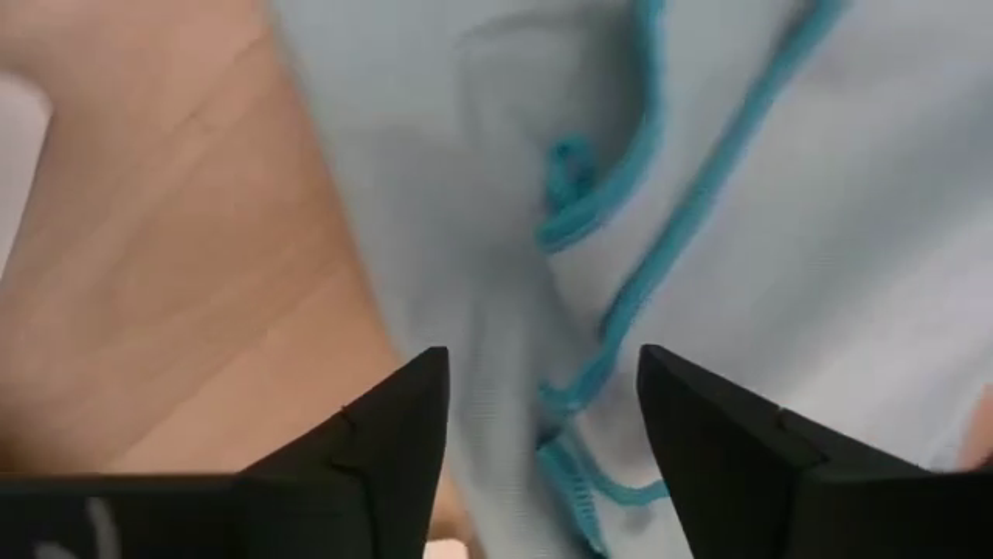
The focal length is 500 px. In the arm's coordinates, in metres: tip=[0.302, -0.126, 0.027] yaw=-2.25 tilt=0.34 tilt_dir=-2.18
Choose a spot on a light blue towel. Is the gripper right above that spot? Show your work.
Light blue towel: pixel (804, 194)
Spot straight below the gripper: (506, 328)
Offset right in the picture ≈ 0.089 m
Offset up in the picture ≈ 0.031 m
Picture right, in the arm's axes = (cos(yaw), sin(yaw)) = (cos(-2.25), sin(-2.25)) = (-0.628, -0.778)
Picture up, in the arm's axes = (-sin(yaw), cos(yaw)) = (0.778, -0.628)
Move = offset right * picture right + offset up * picture up = 0.089 * (-0.628, -0.778) + 0.031 * (0.778, -0.628) = (-0.032, -0.089) m
Target = tip + move = (0.302, -0.126) + (-0.032, -0.089) = (0.270, -0.215) m
Length of the move = sqrt((-0.032)^2 + (-0.089)^2) = 0.095 m
Lined up (within 0.02 m)? 0.095 >= 0.02, so no
